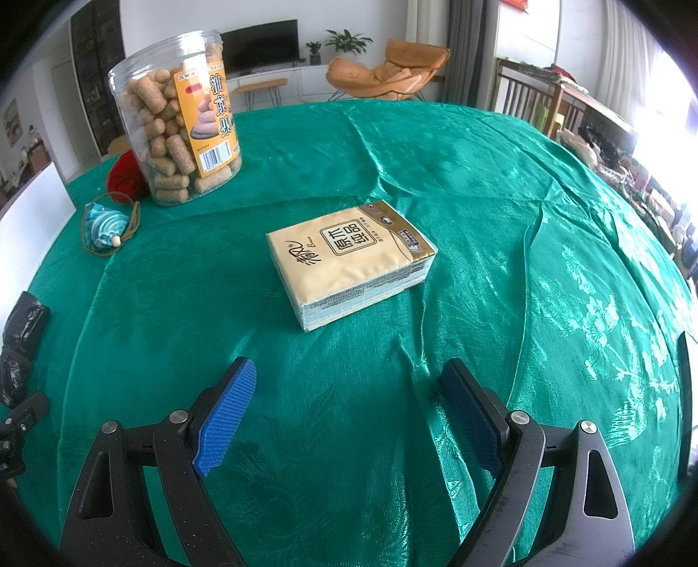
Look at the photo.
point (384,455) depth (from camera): 3.5 in
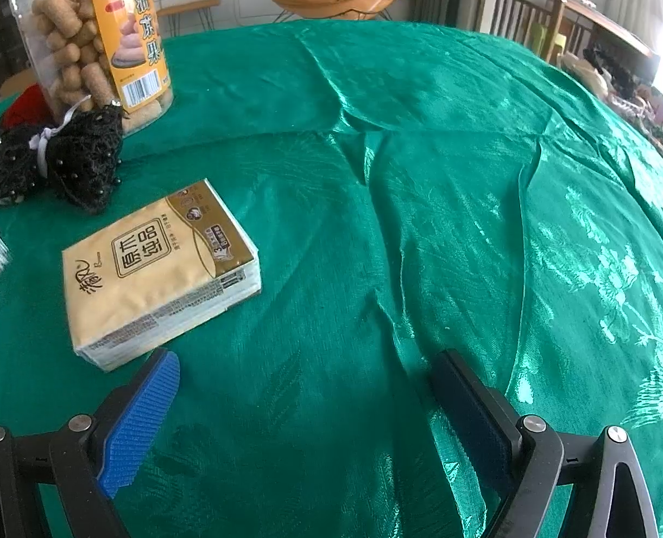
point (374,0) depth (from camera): 50.9 in
